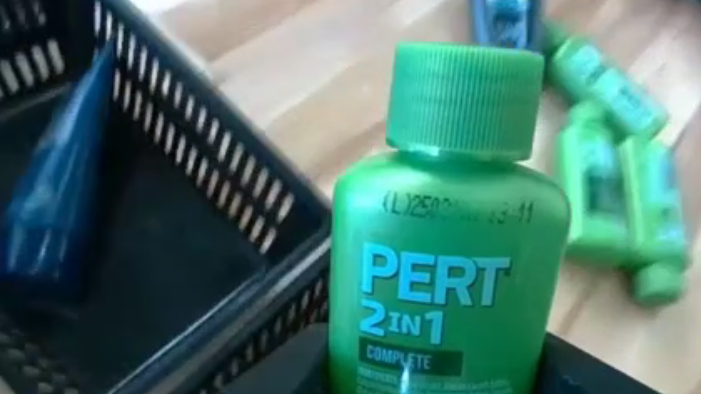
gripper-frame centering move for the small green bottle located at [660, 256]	Right by 14 centimeters and down by 4 centimeters.
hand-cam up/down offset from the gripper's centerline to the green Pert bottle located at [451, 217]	Up by 3 centimeters.
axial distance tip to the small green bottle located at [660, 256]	18 centimeters.
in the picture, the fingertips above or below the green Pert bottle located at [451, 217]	Below.
